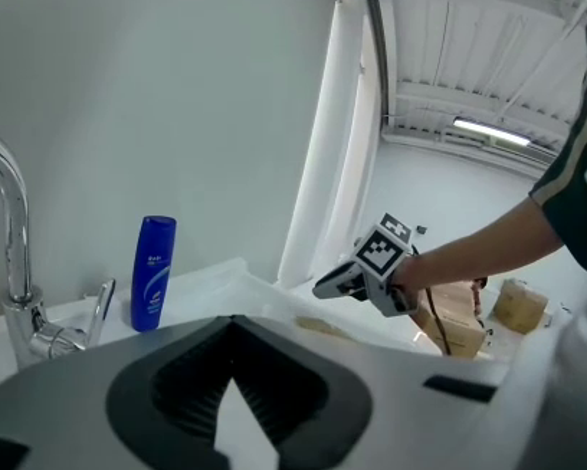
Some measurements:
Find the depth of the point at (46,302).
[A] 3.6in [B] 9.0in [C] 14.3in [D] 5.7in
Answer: [B] 9.0in
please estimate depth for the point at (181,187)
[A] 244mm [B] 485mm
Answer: [B] 485mm
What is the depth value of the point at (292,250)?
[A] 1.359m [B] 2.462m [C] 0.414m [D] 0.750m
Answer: [A] 1.359m
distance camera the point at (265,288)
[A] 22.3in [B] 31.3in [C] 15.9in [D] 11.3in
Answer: [A] 22.3in
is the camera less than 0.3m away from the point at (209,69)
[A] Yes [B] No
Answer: [B] No
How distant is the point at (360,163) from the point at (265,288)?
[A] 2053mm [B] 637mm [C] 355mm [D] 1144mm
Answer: [A] 2053mm
